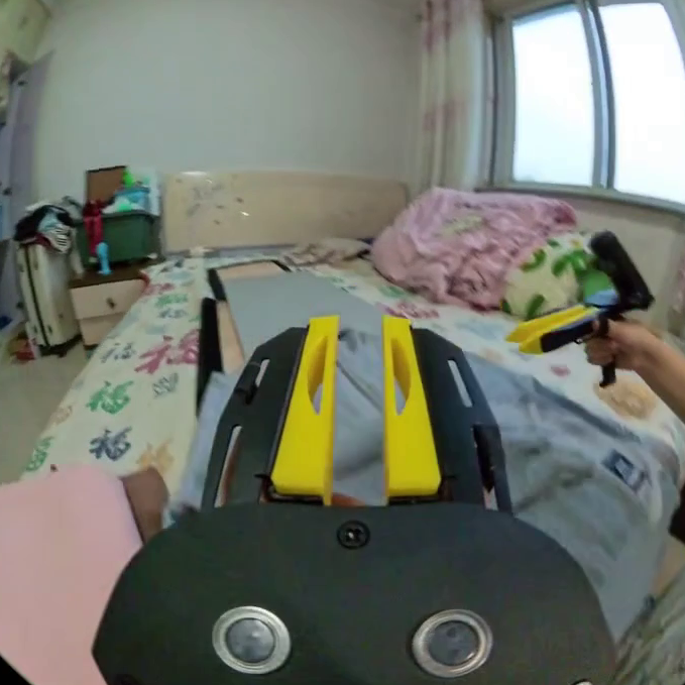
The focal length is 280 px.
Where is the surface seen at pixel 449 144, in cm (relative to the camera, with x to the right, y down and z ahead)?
(109.3, -202.0, 233.1)

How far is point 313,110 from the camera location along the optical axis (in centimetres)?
249.4

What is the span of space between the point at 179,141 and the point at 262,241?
144.9 cm

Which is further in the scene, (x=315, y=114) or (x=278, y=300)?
(x=315, y=114)

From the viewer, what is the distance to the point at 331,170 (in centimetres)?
285.4

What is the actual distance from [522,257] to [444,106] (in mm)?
2176

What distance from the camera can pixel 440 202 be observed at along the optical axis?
195.0 centimetres

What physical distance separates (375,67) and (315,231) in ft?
7.570

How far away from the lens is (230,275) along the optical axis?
194.5 cm

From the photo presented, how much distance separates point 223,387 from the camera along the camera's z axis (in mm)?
709

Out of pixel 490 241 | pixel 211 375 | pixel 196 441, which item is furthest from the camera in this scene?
pixel 490 241

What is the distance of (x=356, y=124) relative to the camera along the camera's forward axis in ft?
8.912

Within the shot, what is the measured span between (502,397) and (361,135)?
335.7cm

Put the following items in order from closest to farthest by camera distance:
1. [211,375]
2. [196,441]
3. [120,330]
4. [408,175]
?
1. [196,441]
2. [211,375]
3. [120,330]
4. [408,175]

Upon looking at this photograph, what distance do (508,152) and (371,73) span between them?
194.5 cm

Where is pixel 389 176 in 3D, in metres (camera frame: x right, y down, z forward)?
(0.579, -2.068, 3.115)

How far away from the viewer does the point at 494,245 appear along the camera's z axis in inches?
55.20

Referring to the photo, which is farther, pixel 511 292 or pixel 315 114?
pixel 315 114

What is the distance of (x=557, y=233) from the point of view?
133.6 cm

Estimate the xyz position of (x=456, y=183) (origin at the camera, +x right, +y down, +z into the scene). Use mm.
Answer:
(1132, -1571, 2387)

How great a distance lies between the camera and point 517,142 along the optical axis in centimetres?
208.9

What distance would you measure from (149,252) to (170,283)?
0.935 m

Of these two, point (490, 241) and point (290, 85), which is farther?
point (290, 85)
